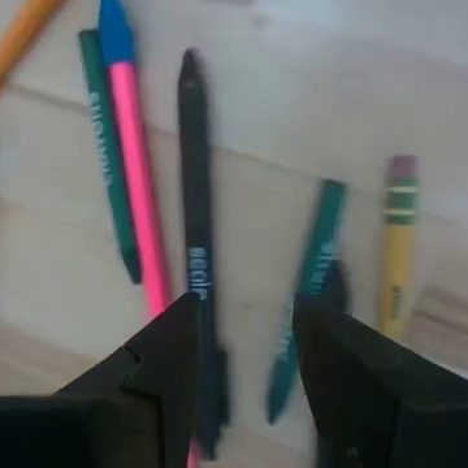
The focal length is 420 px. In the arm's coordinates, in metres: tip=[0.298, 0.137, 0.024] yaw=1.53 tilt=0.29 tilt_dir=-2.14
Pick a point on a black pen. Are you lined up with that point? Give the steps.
Black pen: at (196, 247)
Spot straight below the gripper: (267, 267)
Error right in the image ≈ -0.023 m
Error up in the image ≈ 0.007 m
Image right, in the arm's axes = (cos(yaw), sin(yaw)) = (cos(1.53), sin(1.53)) = (0.041, 0.999)
Image up, in the arm's axes = (-sin(yaw), cos(yaw)) = (-0.999, 0.041)
Move = error right × image right + error up × image up = -0.023 × (0.041, 0.999) + 0.007 × (-0.999, 0.041) = (-0.008, -0.023) m
Goal = tip + move = (0.298, 0.137) + (-0.008, -0.023) = (0.290, 0.114) m
Length of the move = √((-0.008)² + (-0.023)²) = 0.024 m
Lined up (within 0.02 m)? 0.024 ≥ 0.02, so no
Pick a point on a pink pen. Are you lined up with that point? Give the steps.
Pink pen: at (131, 169)
Spot straight below the gripper: (267, 267)
Error right in the image ≈ -0.046 m
Error up in the image ≈ 0.033 m
Image right, in the arm's axes = (cos(yaw), sin(yaw)) = (cos(1.53), sin(1.53)) = (0.041, 0.999)
Image up, in the arm's axes = (-sin(yaw), cos(yaw)) = (-0.999, 0.041)
Move = error right × image right + error up × image up = -0.046 × (0.041, 0.999) + 0.033 × (-0.999, 0.041) = (-0.035, -0.045) m
Goal = tip + move = (0.298, 0.137) + (-0.035, -0.045) = (0.263, 0.092) m
Length of the move = √((-0.035)² + (-0.045)²) = 0.057 m
Lined up (within 0.02 m)? 0.057 ≥ 0.02, so no
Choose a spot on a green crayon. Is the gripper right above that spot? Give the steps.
Green crayon: at (107, 155)
Spot straight below the gripper: (267, 267)
Error right in the image ≈ -0.056 m
Error up in the image ≈ 0.038 m
Image right, in the arm's axes = (cos(yaw), sin(yaw)) = (cos(1.53), sin(1.53)) = (0.041, 0.999)
Image up, in the arm's axes = (-sin(yaw), cos(yaw)) = (-0.999, 0.041)
Move = error right × image right + error up × image up = -0.056 × (0.041, 0.999) + 0.038 × (-0.999, 0.041) = (-0.040, -0.054) m
Goal = tip + move = (0.298, 0.137) + (-0.040, -0.054) = (0.258, 0.083) m
Length of the move = √((-0.040)² + (-0.054)²) = 0.067 m
Lined up (within 0.02 m)? 0.067 ≥ 0.02, so no
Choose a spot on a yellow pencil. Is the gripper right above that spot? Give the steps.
Yellow pencil: at (395, 247)
Spot straight below the gripper: (267, 267)
Error right in the image ≈ 0.041 m
Error up in the image ≈ 0.010 m
Image right, in the arm's axes = (cos(yaw), sin(yaw)) = (cos(1.53), sin(1.53)) = (0.041, 0.999)
Image up, in the arm's axes = (-sin(yaw), cos(yaw)) = (-0.999, 0.041)
Move = error right × image right + error up × image up = 0.041 × (0.041, 0.999) + 0.010 × (-0.999, 0.041) = (-0.008, 0.041) m
Goal = tip + move = (0.298, 0.137) + (-0.008, 0.041) = (0.290, 0.178) m
Length of the move = √((-0.008)² + 0.041²) = 0.042 m
Lined up (within 0.02 m)? 0.042 ≥ 0.02, so no
